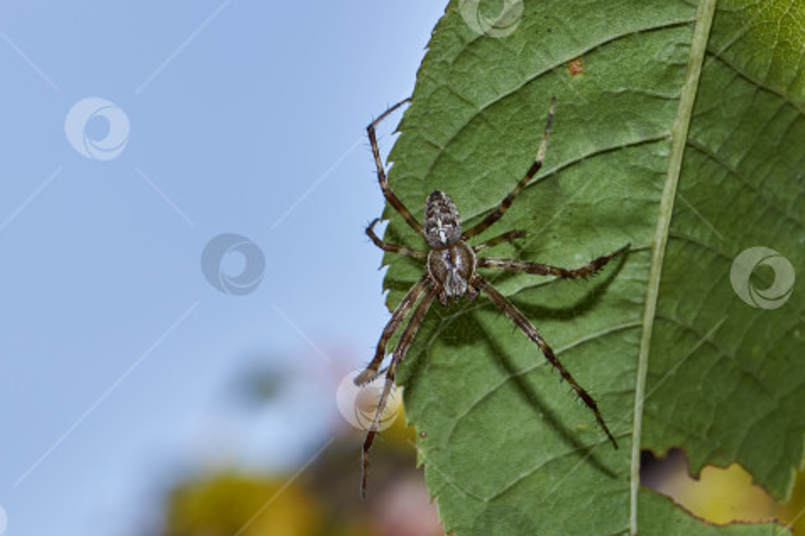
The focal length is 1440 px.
What is the Euclidean distance between point (609, 53) and the spider at (457, 278)? (in centimetres) Answer in JSON.
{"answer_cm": 2.5}

distance from camera to point (792, 328)? (in centimetres) Answer in JSON.
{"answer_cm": 8.6}

How far back from the lens is the spider at (457, 278)? (in centimetres) Answer in JSON.
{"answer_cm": 10.6}

